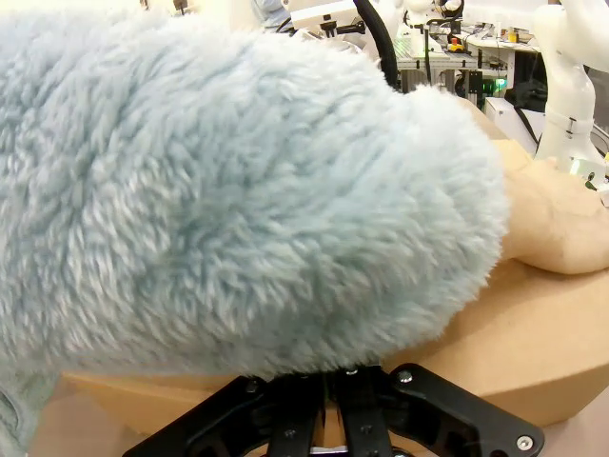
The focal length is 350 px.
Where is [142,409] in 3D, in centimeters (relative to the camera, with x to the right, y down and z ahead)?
(-10.0, 11.0, 17.9)

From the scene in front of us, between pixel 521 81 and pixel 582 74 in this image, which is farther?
pixel 521 81

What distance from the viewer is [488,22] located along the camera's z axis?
5.491ft

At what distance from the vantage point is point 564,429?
0.173m

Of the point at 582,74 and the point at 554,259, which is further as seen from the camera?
the point at 582,74

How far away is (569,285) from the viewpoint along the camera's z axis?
16.5 centimetres

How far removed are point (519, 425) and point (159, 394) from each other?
0.163 meters

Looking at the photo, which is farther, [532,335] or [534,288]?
[534,288]

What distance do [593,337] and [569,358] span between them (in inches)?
0.90

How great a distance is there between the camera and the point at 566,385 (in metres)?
0.130

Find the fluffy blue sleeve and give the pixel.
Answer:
(239, 190)

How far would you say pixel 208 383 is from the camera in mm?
156

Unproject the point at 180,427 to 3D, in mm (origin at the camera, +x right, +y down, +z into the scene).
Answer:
(-33, 52, 78)

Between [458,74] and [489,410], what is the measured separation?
2.482 meters

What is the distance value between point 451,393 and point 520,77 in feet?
7.810

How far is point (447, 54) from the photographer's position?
1785mm

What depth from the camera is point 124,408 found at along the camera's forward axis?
18.6 centimetres

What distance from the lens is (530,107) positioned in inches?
64.47
